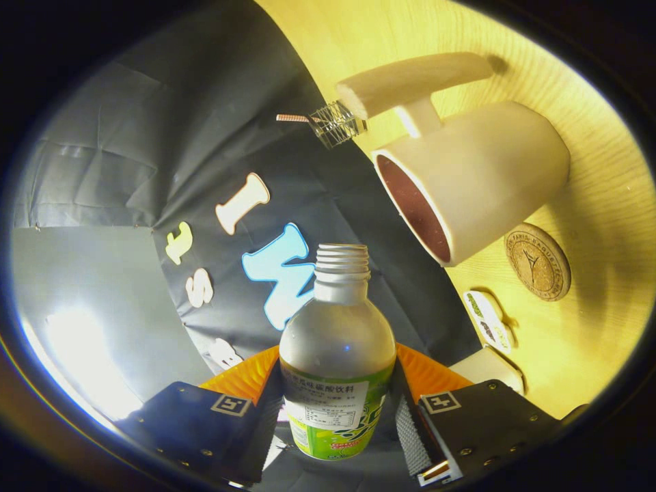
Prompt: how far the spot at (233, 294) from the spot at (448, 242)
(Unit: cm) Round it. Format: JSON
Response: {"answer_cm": 92}

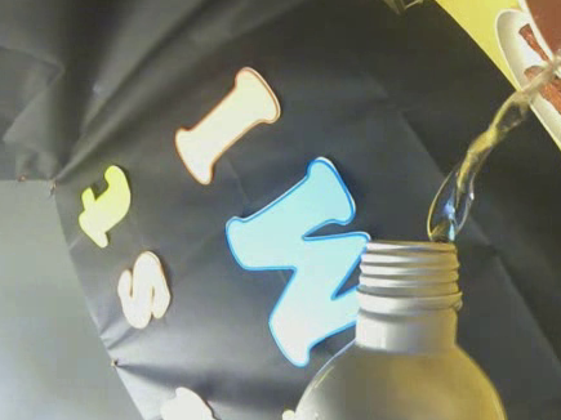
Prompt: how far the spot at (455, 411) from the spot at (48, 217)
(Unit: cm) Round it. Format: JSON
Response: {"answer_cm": 155}

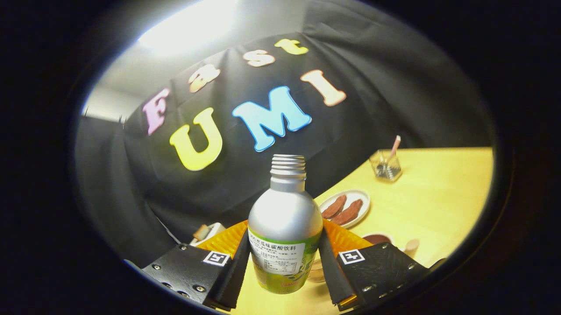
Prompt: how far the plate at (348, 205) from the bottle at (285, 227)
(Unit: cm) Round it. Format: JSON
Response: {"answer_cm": 41}

